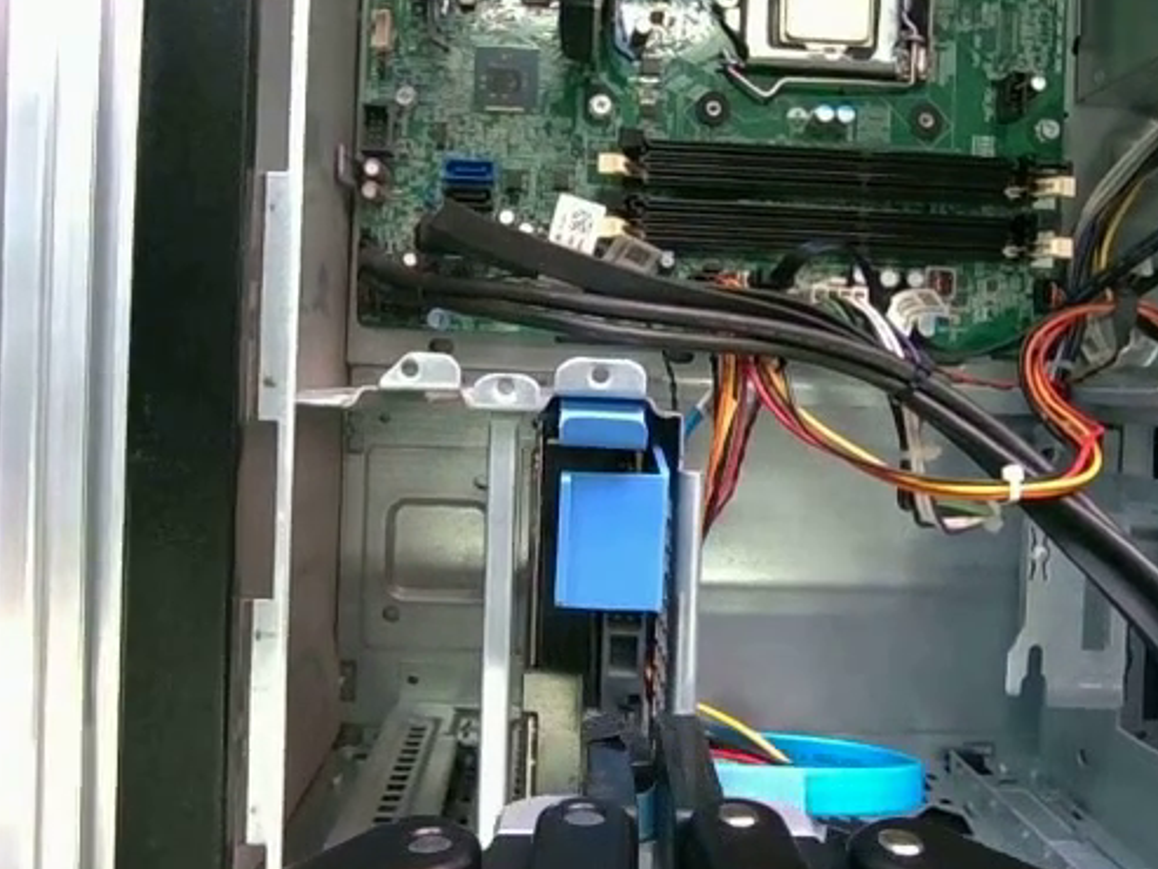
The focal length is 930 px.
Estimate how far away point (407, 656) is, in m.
0.328
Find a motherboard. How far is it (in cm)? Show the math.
Pixel: (684, 43)
Edges: (363, 72), (1066, 79)
Span in pixels = sqrt((1066 - 363)^2 + (79 - 72)^2) = 703 px
True span ≈ 24.6 cm
Depth = focal length * true span / span in pixels = 930 * 24.6 / 703 = 32.5 cm
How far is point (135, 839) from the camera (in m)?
0.157
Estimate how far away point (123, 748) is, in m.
0.157
